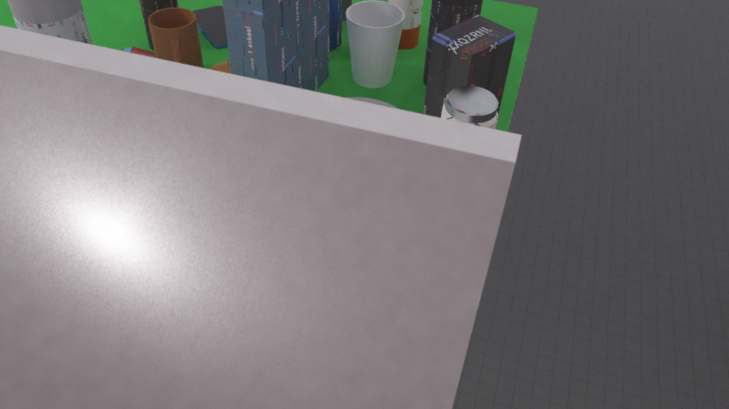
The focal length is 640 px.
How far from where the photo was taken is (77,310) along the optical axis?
46.3cm

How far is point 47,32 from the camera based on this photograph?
0.849 meters

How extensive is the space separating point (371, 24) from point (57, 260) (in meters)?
0.728

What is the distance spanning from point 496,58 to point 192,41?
45.9 cm

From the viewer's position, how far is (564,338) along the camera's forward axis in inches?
70.22

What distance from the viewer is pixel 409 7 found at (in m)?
1.077

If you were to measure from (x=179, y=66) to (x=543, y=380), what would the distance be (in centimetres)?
158.1

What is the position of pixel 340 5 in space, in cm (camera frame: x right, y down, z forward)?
(-4.1, -33.4, 107.0)

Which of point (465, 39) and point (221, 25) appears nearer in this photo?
point (465, 39)

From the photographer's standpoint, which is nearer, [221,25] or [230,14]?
[230,14]

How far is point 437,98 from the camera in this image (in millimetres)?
893

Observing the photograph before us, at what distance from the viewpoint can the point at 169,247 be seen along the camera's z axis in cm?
37.6

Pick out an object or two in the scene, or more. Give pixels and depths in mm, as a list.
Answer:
- mug (175,39): 950 mm
- cup (374,42): 970 mm

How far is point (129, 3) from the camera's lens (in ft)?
3.997

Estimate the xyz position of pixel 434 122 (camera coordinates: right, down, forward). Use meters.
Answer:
(0.031, -0.036, 0.280)

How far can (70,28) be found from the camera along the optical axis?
862 millimetres

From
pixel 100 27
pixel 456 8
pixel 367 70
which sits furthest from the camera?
pixel 100 27

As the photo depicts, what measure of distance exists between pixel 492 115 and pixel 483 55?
0.097 metres
